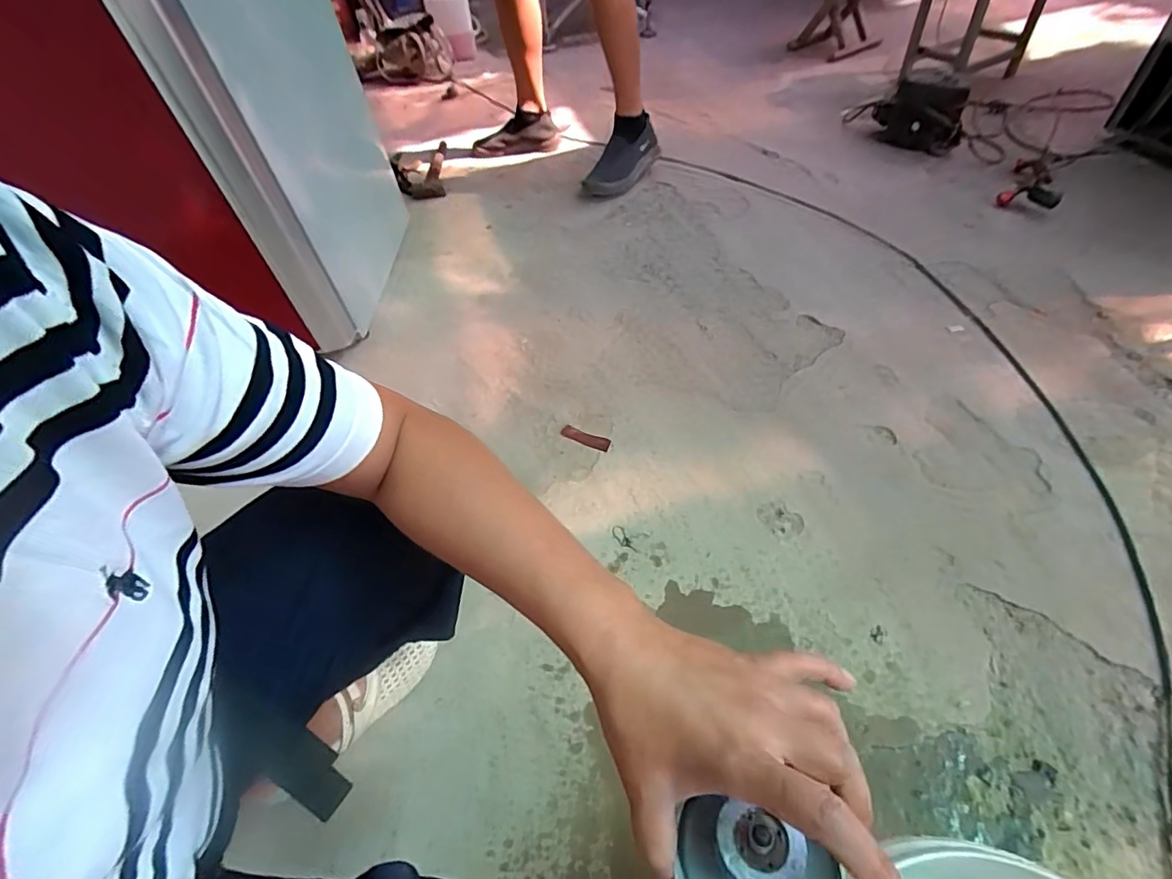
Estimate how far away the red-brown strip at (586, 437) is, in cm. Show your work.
Endpoints: (561, 429), (610, 447)
Real size ~ 9.0 cm
Apparent size = sqrt((610 - 561)**2 + (447 - 429)**2) = 52 px
Focal length ~ 540 px
Distance from the camera = focal length * real size / apparent size = 540 * 9.0 / 52 = 93.5 cm
